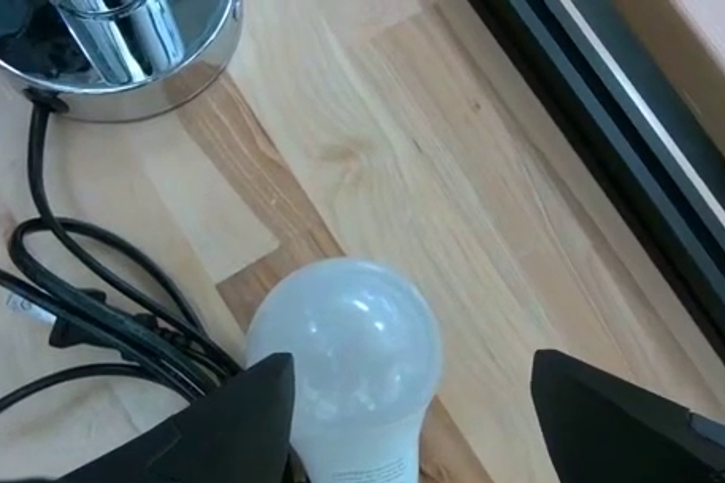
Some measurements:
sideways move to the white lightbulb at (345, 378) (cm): left by 1.9
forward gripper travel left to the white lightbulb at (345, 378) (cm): 2.2
